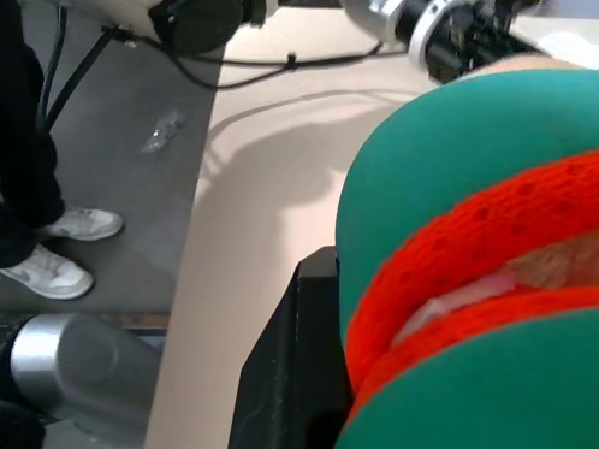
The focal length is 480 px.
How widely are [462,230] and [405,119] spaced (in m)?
0.02

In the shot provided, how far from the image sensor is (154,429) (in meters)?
0.28

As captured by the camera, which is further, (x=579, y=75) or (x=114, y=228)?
(x=114, y=228)

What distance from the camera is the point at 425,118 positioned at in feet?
0.21

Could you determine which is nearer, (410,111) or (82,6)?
(410,111)

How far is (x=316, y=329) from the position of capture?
6.5 cm

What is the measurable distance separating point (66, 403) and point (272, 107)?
29.8 centimetres

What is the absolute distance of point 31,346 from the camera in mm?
330

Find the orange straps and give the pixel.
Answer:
[522, 241]

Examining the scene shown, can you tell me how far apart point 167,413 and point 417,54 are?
0.966ft

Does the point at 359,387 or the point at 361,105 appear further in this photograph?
the point at 361,105

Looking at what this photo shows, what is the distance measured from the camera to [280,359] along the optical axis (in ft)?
0.21

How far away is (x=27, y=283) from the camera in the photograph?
3.177ft

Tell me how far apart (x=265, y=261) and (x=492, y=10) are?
0.789ft

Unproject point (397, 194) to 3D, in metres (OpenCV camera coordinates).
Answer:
(0.013, -0.004, 0.061)

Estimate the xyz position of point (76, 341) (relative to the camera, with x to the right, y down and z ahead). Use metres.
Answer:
(-0.155, 0.081, 0.336)

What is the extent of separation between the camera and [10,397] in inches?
12.80

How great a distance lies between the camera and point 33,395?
0.33m
